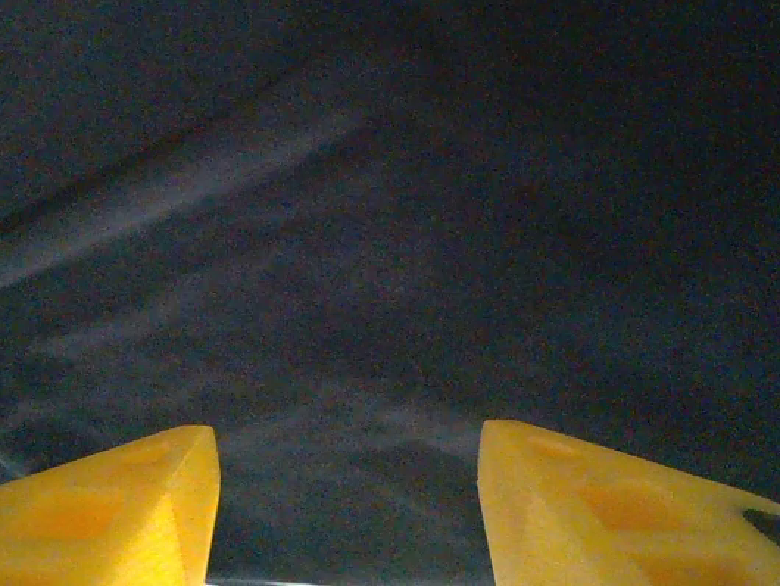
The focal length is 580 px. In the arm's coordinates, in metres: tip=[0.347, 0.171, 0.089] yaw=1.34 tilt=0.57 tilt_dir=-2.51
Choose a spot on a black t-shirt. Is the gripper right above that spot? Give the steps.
Black t-shirt: at (336, 174)
Spot straight below the gripper: (461, 339)
Gap right in the image ≈ -0.036 m
Gap up in the image ≈ 0.045 m
Image right, in the arm's axes = (cos(yaw), sin(yaw)) = (cos(1.34), sin(1.34)) = (0.229, 0.973)
Image up, in the arm's axes = (-sin(yaw), cos(yaw)) = (-0.973, 0.229)
Move = gap right × image right + gap up × image up = -0.036 × (0.229, 0.973) + 0.045 × (-0.973, 0.229) = (-0.052, -0.025) m
New position = tip + move = (0.347, 0.171) + (-0.052, -0.025) = (0.295, 0.146) m
Length of the move = √((-0.052)² + (-0.025)²) = 0.058 m
Lined up (within 0.02 m)? 0.058 ≥ 0.02, so no
